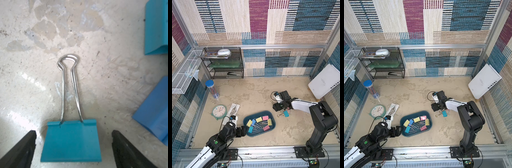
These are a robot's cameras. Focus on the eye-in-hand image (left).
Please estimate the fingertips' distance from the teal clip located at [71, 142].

about 0.4 in

